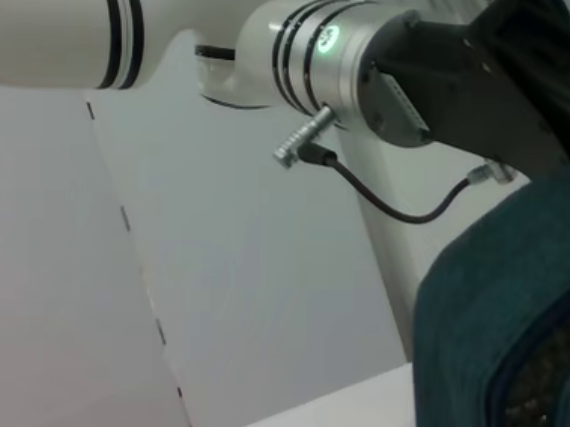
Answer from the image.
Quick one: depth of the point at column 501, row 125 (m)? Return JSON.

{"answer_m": 0.33}

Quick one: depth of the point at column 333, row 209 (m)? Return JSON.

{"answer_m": 1.49}

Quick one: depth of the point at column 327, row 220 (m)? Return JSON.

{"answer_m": 1.49}

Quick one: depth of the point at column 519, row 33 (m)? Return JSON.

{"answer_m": 0.30}

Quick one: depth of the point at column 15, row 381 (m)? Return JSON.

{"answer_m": 1.48}

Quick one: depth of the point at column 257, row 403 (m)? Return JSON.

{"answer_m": 1.53}

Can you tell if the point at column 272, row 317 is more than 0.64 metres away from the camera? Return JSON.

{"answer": true}

